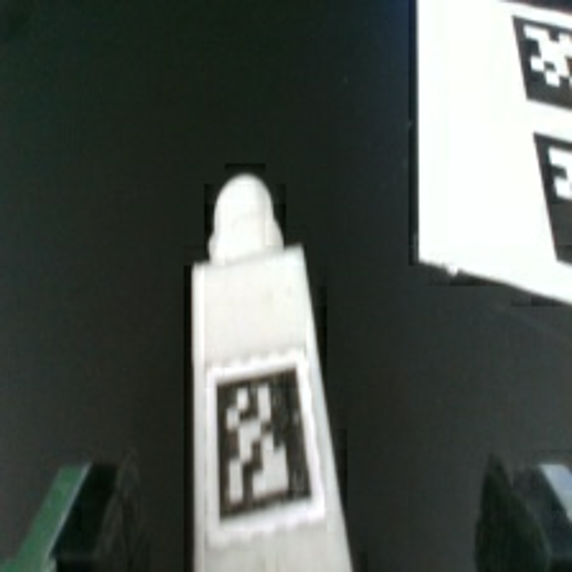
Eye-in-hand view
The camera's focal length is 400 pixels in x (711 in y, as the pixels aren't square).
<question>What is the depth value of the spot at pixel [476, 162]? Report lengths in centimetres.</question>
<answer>17.6 cm</answer>
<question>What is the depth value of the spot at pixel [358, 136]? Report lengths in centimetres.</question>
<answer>18.1 cm</answer>
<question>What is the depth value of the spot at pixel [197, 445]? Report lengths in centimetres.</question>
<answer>8.8 cm</answer>
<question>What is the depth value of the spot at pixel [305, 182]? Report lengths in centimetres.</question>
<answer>16.8 cm</answer>
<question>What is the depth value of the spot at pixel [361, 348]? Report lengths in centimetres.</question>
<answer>13.7 cm</answer>
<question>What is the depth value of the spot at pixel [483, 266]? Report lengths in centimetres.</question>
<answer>15.3 cm</answer>
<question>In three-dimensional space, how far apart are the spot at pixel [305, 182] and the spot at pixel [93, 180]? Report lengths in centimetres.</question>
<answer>8.6 cm</answer>
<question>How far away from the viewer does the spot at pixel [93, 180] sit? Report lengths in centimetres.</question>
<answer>16.4 cm</answer>
